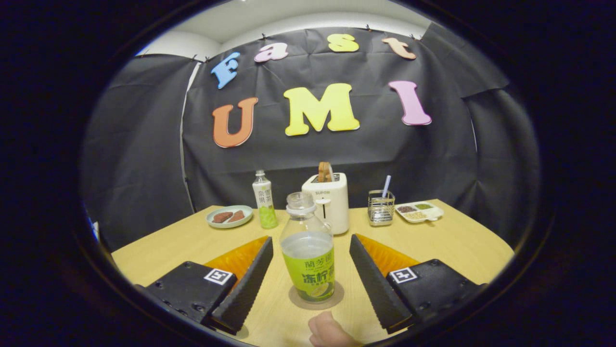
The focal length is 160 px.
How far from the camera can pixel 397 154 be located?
1.954 feet

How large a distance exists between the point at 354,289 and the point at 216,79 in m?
1.320

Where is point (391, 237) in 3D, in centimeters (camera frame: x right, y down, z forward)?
(21.0, 18.4, 33.9)

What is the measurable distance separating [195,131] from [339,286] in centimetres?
107.2

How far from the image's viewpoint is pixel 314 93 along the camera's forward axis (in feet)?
2.071

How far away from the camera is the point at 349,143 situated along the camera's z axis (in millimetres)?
630

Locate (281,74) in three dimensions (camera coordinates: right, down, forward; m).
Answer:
(-0.165, -0.620, 0.634)

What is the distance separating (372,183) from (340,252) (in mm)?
403

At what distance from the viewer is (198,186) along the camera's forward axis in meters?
0.754

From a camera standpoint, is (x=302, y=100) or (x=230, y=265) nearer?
(x=230, y=265)

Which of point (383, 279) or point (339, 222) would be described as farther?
point (339, 222)

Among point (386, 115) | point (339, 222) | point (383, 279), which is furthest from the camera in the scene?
point (386, 115)

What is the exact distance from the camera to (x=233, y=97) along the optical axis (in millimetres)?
688

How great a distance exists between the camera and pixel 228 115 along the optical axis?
2.298 feet

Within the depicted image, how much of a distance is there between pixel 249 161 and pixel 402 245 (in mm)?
711

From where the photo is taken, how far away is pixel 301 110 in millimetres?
647

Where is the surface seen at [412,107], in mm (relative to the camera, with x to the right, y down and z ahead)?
(472, -377, 546)

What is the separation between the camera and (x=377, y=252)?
4.13 inches

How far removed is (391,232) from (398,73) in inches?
33.19

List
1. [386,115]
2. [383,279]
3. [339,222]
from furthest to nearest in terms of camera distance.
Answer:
[386,115], [339,222], [383,279]

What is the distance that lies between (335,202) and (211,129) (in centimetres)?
81.4

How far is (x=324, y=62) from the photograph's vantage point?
59.2cm

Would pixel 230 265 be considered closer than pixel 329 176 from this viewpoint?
Yes
